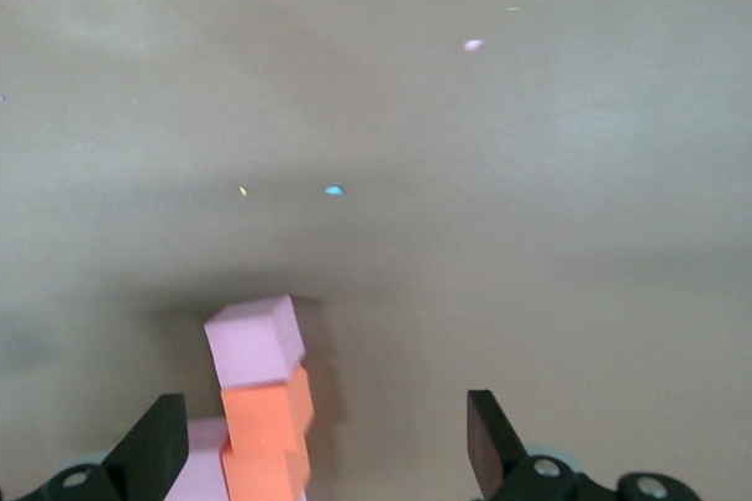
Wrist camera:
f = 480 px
Q1. The orange block seen at (264, 480) and the pink block seen at (253, 336), which one is more close to the robot fingers?
A1. the pink block

